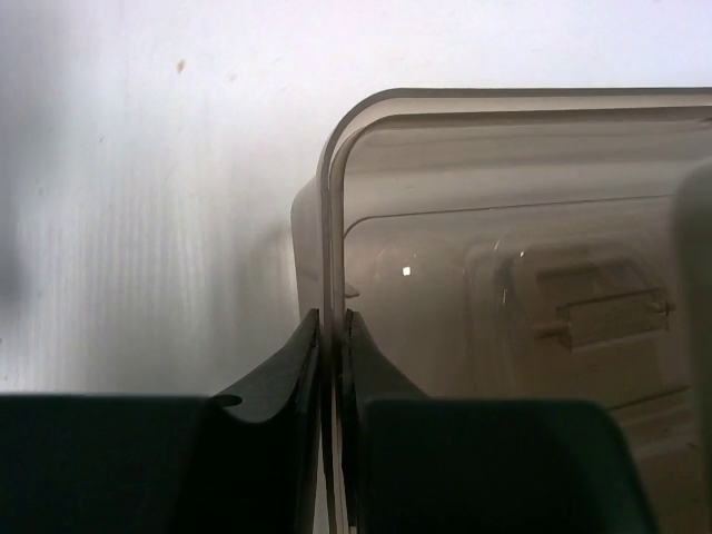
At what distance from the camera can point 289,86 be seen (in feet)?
0.872

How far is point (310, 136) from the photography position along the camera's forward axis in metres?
0.266

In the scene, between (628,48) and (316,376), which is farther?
(628,48)

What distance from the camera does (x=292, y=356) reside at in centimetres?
10.2

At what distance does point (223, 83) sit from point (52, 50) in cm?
9.0

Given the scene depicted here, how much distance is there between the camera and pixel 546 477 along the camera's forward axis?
3.1 cm

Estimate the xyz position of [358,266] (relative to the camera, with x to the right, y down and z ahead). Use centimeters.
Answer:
(0.1, -0.4, 21.9)

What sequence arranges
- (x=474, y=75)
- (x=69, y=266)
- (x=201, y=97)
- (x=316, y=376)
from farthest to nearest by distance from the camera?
(x=474, y=75), (x=201, y=97), (x=69, y=266), (x=316, y=376)

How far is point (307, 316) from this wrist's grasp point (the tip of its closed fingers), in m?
0.015

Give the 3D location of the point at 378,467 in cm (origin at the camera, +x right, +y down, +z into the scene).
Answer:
(0.2, 1.4, 3.2)

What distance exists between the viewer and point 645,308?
0.258 m

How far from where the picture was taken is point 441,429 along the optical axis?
3.3cm

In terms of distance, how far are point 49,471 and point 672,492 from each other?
31.8 centimetres

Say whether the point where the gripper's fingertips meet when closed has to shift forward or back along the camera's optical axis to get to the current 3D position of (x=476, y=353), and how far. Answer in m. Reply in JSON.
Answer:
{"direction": "forward", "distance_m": 0.085}

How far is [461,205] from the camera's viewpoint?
22.1cm

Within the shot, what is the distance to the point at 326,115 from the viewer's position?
27.0 centimetres

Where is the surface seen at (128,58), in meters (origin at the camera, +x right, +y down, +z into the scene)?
(-0.130, -0.123, 0.245)

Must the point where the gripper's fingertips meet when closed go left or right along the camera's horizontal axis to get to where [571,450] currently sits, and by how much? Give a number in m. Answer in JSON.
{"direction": "right", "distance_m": 0.022}

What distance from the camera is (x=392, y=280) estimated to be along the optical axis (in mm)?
224

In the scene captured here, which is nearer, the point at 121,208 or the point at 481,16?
the point at 121,208

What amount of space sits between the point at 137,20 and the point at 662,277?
34.3cm

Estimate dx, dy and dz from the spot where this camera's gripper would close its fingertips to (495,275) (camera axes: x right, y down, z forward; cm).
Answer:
(8.2, -1.6, 8.7)

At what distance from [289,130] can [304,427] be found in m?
0.220

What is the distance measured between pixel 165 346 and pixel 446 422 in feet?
0.774

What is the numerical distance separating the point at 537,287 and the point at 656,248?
8.1 centimetres

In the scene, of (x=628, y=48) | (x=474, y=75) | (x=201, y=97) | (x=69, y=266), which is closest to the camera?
(x=69, y=266)

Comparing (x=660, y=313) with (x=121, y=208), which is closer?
(x=121, y=208)
